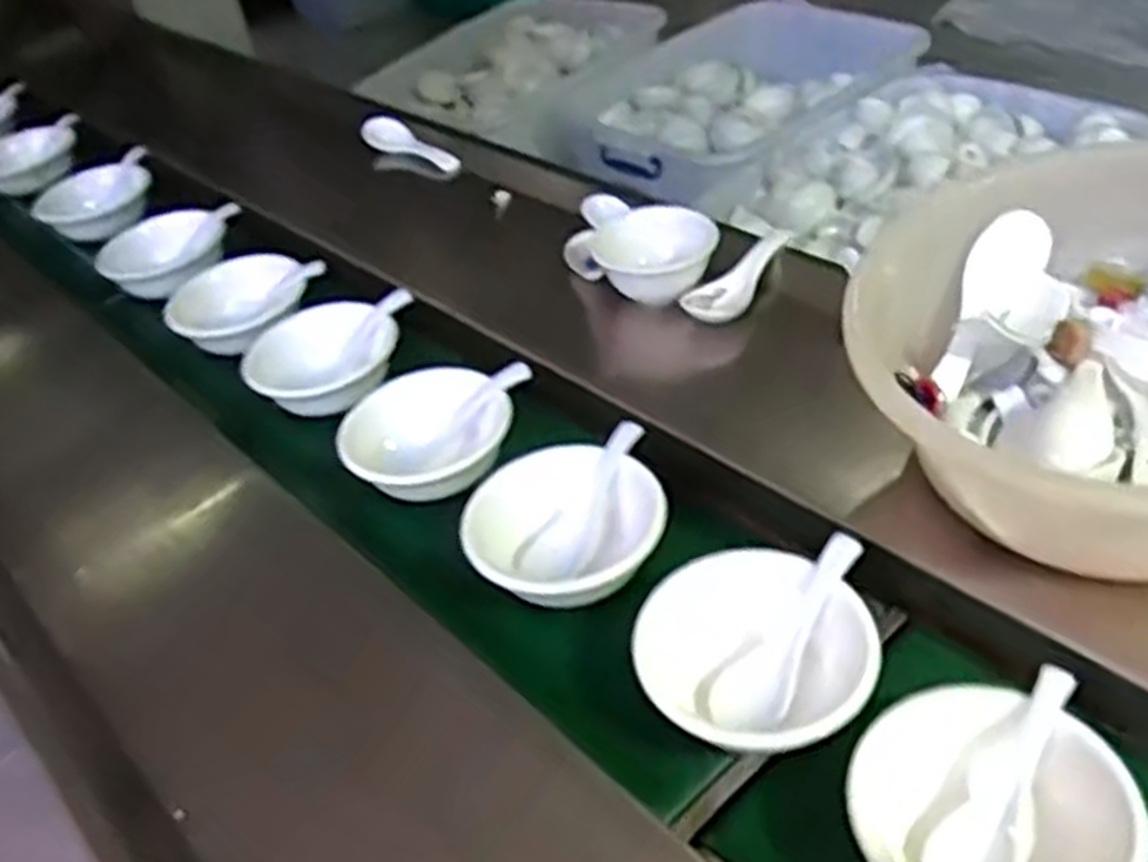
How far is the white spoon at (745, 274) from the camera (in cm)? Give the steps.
Edge pixels: (686, 313), (794, 234)
Actual size across the line of sight: about 9.7 cm
Apparent size = sqrt((794 - 686)^2 + (313 - 234)^2) = 134 px
Focal length: about 1070 px
Depth = focal length * actual size / apparent size = 1070 * 9.7 / 134 = 77.5 cm
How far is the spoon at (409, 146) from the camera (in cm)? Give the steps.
Edge pixels: (362, 123), (461, 167)
Actual size across the line of sight: about 10.8 cm
Apparent size = sqrt((461 - 362)^2 + (167 - 123)^2) = 108 px
Depth = focal length * actual size / apparent size = 1070 * 10.8 / 108 = 107.0 cm
